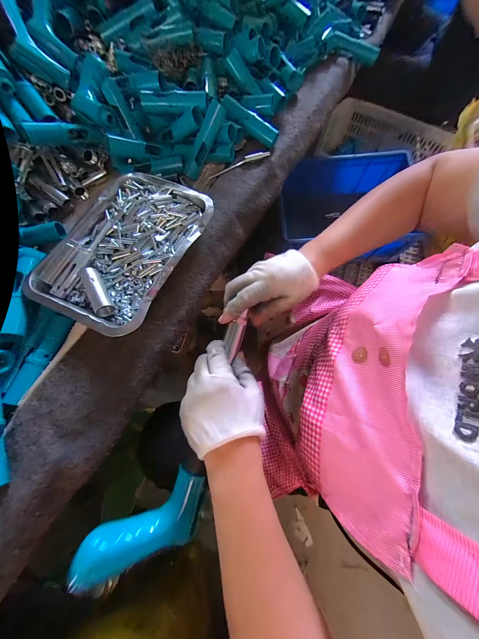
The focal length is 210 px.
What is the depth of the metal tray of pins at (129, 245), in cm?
32.0
